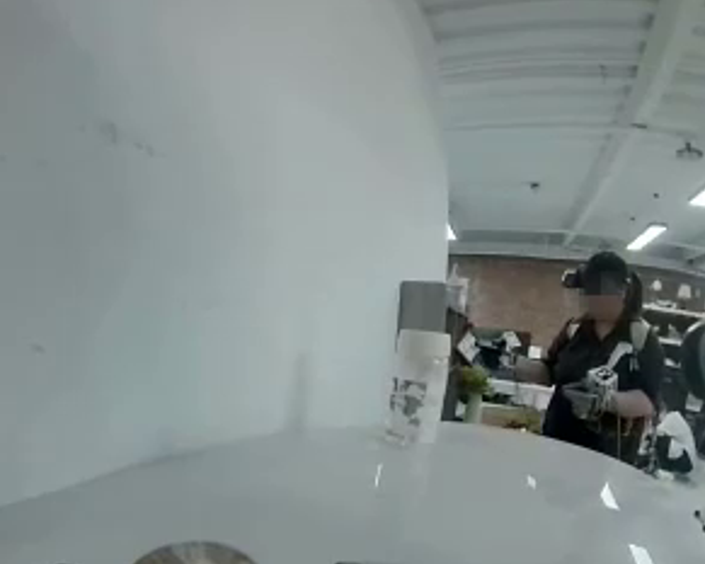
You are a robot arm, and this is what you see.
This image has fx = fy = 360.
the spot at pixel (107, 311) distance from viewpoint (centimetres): 26.8
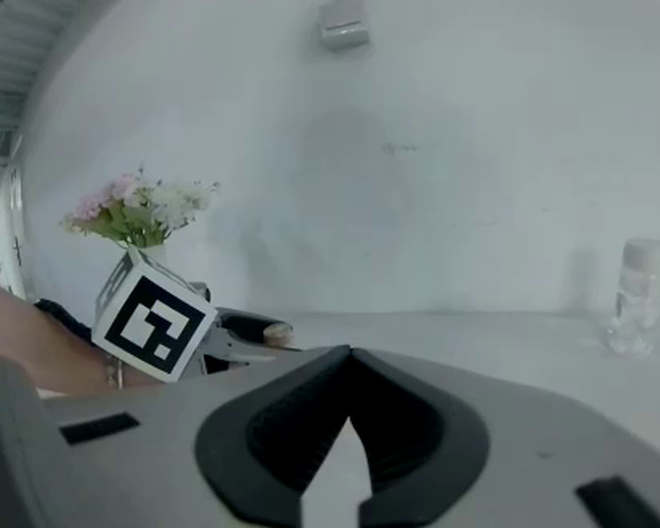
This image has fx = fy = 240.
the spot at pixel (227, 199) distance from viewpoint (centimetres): 53.3
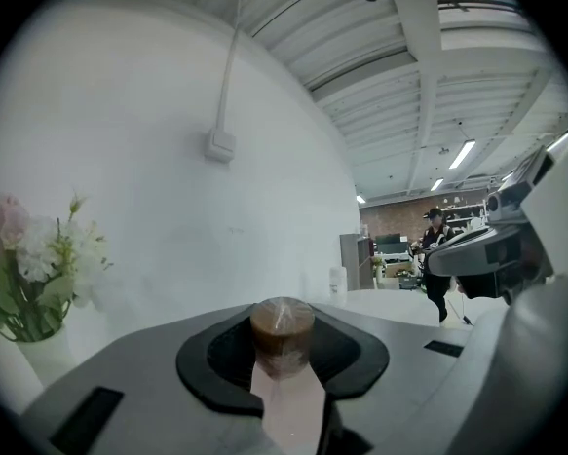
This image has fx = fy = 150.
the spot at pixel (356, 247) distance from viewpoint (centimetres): 112.1
